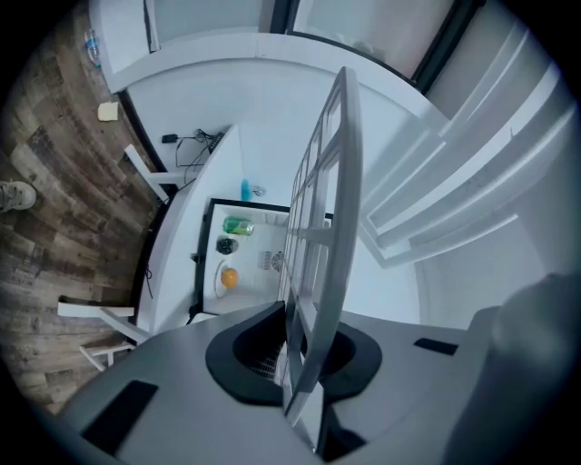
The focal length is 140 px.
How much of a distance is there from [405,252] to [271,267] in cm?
98.5

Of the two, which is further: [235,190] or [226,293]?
[235,190]

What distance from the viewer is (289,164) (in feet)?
2.597

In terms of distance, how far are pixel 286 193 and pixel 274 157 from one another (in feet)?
1.071

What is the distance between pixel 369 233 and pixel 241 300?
1184mm

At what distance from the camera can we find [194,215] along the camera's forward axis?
1.279ft

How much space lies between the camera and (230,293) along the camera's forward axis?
56.5 centimetres

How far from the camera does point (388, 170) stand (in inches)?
30.59

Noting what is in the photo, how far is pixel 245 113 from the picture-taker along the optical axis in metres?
0.511

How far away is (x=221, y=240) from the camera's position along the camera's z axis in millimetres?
479

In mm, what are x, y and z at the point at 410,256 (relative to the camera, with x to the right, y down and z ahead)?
(878, 165, 802)

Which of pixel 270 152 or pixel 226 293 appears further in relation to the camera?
pixel 270 152

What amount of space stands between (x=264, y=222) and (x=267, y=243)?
10.5 cm

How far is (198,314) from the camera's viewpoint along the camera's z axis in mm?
312

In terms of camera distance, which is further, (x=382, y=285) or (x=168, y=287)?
(x=382, y=285)

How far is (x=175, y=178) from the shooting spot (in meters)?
0.710

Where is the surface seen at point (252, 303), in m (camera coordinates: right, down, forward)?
(-0.171, 0.322, 0.579)
